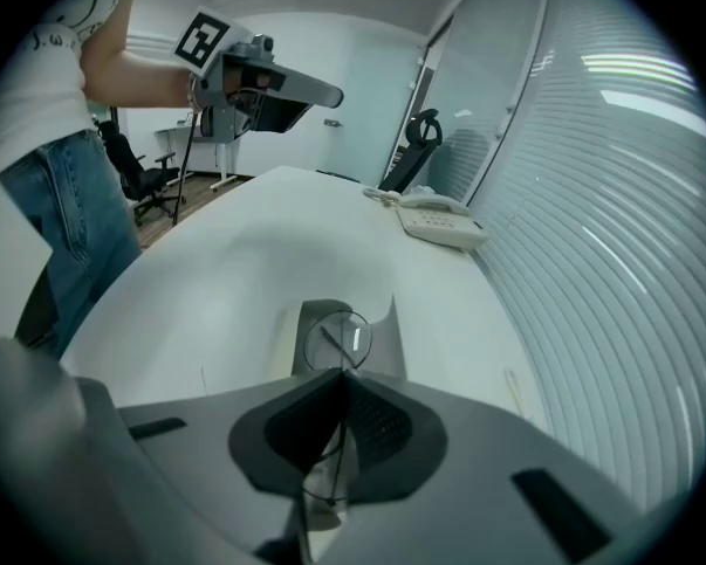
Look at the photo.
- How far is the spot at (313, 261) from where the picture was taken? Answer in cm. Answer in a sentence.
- The distance from the camera to the spot at (313, 261) is 23.9 cm.
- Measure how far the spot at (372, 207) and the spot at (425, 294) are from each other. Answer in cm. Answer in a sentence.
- Between the spot at (372, 207) and the spot at (425, 294), the distance is 30.1 cm.
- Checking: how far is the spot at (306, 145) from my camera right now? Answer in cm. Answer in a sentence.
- Measured from the camera, the spot at (306, 145) is 203.4 cm away.
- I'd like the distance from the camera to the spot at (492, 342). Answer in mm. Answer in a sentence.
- The estimated depth of the spot at (492, 342) from the camera is 221 mm.
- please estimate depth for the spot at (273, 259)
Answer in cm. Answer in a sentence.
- Along the camera's viewing axis, the spot at (273, 259) is 22.1 cm out.
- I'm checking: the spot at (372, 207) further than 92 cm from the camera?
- no
